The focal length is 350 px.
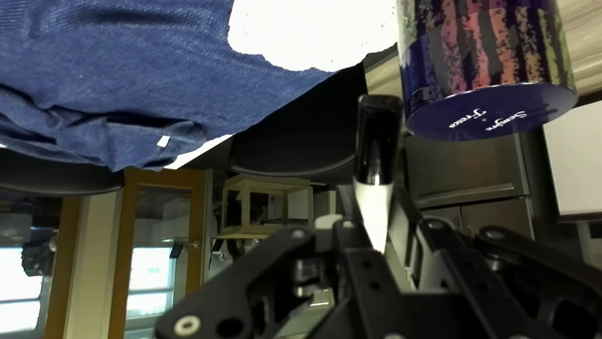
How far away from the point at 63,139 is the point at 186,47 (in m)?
0.493

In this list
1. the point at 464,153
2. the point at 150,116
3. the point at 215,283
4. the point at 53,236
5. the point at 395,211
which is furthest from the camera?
the point at 53,236

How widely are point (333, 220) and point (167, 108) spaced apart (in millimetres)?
682

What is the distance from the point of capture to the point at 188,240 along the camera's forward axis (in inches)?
173.42

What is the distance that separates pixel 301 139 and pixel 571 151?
2.440 metres

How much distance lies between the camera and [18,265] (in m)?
3.580

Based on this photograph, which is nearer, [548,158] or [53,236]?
[548,158]

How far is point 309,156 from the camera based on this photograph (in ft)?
3.298

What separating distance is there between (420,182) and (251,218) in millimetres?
2632

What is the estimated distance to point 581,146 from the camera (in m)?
2.455

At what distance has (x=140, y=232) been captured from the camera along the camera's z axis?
4175mm

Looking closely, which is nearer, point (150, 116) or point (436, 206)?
point (150, 116)

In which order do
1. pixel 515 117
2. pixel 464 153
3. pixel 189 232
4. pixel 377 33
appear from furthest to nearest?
pixel 189 232
pixel 464 153
pixel 377 33
pixel 515 117

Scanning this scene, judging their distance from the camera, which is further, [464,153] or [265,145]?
[464,153]

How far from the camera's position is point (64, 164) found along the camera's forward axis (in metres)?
1.304

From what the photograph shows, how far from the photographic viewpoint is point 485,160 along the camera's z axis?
2.772 metres

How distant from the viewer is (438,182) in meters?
3.135

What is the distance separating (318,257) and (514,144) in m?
2.923

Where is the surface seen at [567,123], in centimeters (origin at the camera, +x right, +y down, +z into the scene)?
(193.9, -33.5, 255.2)

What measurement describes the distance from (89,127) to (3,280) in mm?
3853

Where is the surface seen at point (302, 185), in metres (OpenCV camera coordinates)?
(0.026, 0.234, 5.266)

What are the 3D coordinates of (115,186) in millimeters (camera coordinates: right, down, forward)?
(-752, 70, 1449)

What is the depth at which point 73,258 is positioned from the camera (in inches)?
141.42
